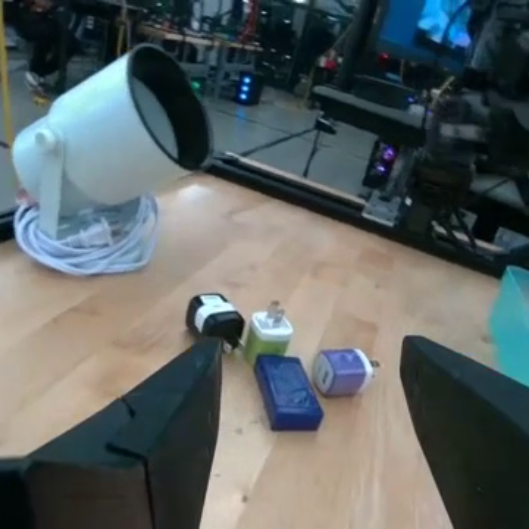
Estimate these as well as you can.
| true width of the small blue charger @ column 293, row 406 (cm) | 4 |
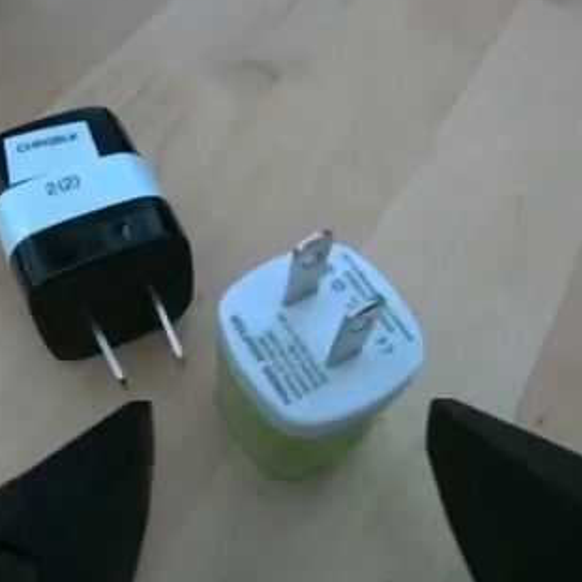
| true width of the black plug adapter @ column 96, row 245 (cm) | 3 |
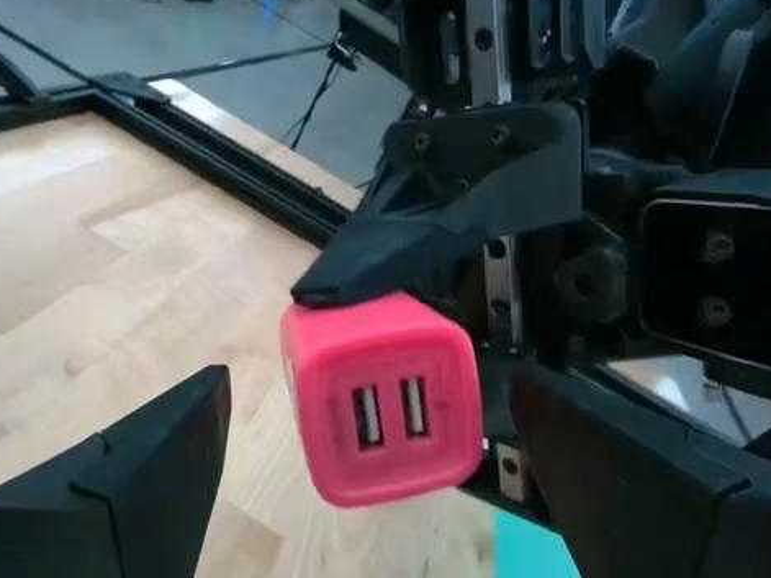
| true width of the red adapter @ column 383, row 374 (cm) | 3 |
